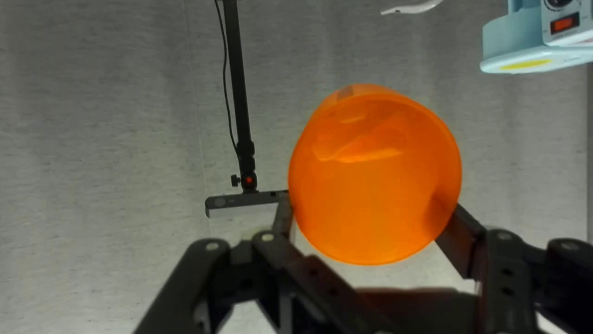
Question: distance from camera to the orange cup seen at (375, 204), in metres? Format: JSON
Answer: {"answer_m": 0.163}

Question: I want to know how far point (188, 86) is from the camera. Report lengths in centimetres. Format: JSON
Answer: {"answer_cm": 100.7}

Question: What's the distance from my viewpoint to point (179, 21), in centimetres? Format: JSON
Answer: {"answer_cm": 98.4}

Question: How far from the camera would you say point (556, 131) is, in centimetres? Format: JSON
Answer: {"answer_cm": 113.7}

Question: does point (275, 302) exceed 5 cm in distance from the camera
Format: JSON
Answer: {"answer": true}

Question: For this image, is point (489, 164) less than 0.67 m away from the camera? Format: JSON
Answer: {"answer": false}

